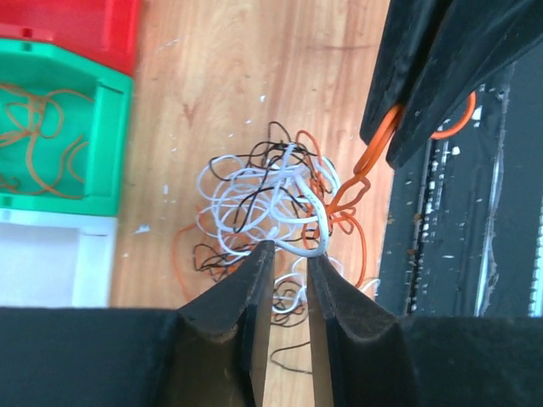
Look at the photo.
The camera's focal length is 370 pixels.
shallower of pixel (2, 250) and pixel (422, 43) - pixel (422, 43)
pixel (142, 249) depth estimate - 34.4 centimetres
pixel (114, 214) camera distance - 31.4 centimetres
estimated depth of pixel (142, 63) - 35.3 centimetres
